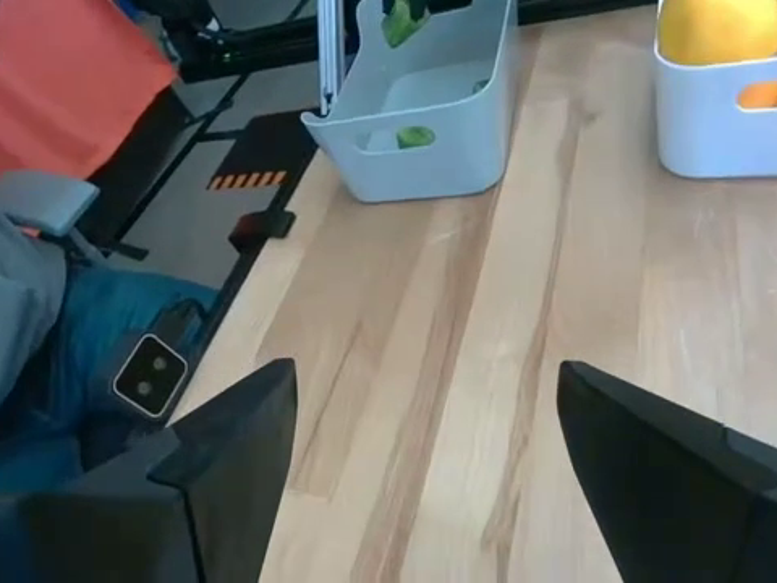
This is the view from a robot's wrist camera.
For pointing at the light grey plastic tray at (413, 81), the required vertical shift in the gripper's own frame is up.
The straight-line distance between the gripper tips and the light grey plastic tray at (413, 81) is 45 cm.
